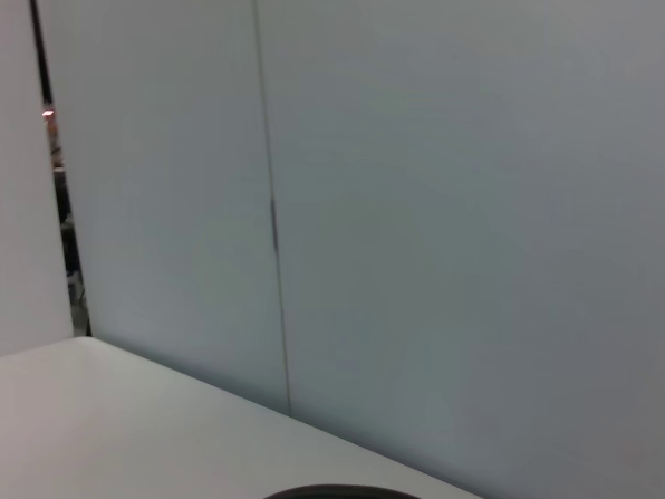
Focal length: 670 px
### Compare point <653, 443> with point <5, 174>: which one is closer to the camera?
point <653, 443>

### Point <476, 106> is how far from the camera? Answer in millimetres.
442 mm

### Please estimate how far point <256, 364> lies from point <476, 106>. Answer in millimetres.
356 mm

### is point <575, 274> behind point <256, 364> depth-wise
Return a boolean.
false

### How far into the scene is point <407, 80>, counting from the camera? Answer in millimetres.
477 mm

